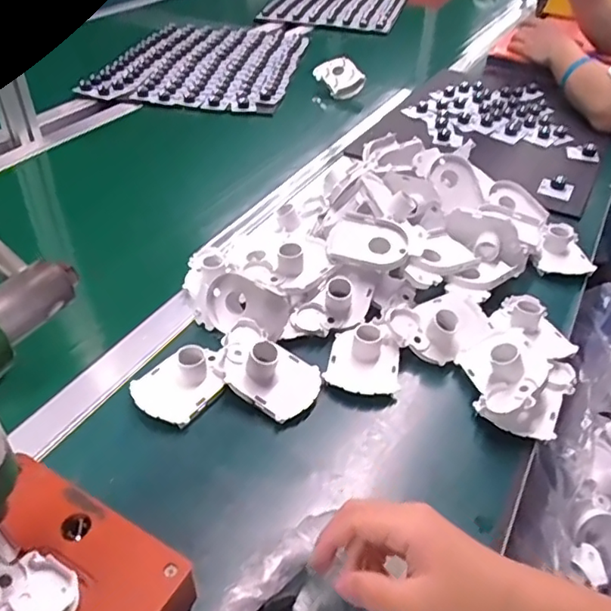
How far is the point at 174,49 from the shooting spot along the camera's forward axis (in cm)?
114.1

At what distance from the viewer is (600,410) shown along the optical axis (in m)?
0.798

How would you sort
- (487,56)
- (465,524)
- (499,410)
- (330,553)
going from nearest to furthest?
(330,553) < (465,524) < (499,410) < (487,56)

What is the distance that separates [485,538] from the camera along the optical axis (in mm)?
424

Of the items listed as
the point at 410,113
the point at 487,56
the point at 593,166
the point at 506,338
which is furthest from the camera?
the point at 487,56

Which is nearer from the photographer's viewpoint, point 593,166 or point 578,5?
point 593,166

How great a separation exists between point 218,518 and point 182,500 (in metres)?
0.032

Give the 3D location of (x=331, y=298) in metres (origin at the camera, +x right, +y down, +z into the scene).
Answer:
(0.026, -0.007, 0.574)

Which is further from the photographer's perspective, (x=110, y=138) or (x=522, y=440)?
(x=110, y=138)

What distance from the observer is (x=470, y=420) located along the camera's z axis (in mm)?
503

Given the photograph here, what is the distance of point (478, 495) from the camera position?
44.9 centimetres

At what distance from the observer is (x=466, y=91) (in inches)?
40.57

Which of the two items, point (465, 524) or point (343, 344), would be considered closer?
point (465, 524)

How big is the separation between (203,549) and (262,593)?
89 millimetres

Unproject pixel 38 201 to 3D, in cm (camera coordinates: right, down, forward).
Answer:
(-43.3, -16.8, 91.9)

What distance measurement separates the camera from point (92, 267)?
99.4cm

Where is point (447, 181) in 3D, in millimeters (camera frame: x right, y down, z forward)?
(180, -157, 722)

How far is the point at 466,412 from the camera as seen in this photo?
510mm

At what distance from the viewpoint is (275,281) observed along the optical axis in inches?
22.58

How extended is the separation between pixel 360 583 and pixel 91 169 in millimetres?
806

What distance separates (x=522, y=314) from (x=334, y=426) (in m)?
0.221

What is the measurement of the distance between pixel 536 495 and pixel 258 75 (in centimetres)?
85.0

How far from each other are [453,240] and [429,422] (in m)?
0.237
